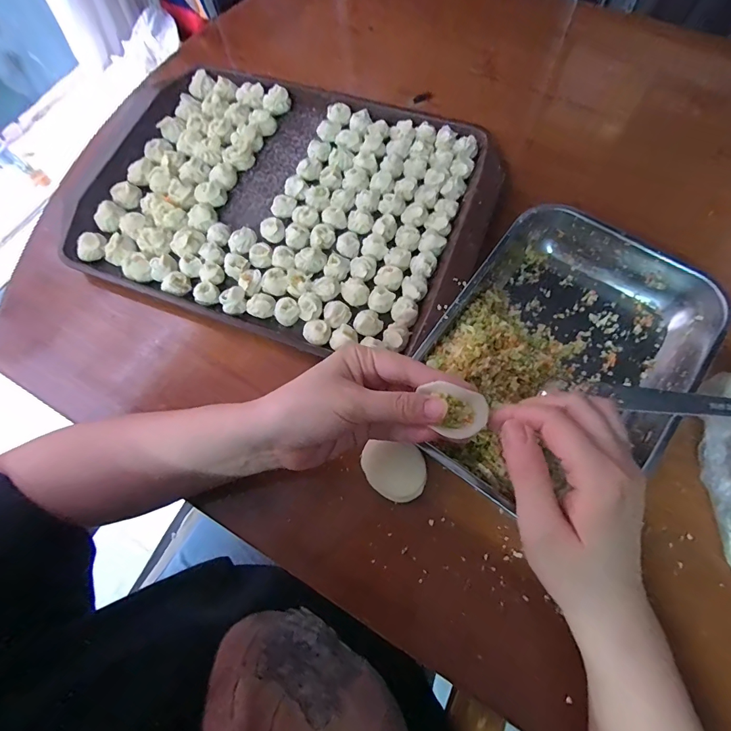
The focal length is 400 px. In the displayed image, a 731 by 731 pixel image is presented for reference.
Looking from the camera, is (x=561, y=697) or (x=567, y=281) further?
(x=567, y=281)

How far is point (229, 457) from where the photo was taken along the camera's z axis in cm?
26.7

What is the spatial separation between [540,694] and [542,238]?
0.369m

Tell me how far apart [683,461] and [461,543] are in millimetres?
189

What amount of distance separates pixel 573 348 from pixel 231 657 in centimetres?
35.1

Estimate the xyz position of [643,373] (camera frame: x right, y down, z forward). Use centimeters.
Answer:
(23.8, 0.7, 33.9)

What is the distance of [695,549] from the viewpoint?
0.976ft

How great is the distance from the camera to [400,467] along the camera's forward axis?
31.0cm

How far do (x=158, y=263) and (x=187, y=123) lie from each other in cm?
18.9

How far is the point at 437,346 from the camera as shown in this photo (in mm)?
330

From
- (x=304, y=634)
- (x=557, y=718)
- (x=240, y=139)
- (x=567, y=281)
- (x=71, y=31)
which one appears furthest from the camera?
(x=71, y=31)

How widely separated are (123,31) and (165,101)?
101.8 centimetres

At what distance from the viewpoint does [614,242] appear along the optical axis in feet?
1.153

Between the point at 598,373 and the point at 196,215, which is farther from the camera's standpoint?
the point at 196,215

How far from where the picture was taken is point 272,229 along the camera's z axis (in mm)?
394

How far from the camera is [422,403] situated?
247 mm

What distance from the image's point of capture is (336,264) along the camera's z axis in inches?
14.75

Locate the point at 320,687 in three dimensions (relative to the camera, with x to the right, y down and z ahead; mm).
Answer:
(-32, 225, 277)

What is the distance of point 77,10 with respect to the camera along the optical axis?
99.9cm

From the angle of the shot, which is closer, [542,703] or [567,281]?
[542,703]

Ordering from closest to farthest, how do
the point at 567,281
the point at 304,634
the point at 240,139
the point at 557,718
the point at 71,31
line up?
the point at 557,718, the point at 304,634, the point at 567,281, the point at 240,139, the point at 71,31

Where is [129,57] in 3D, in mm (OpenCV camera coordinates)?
(-601, -784, 1007)

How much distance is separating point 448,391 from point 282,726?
0.224 metres
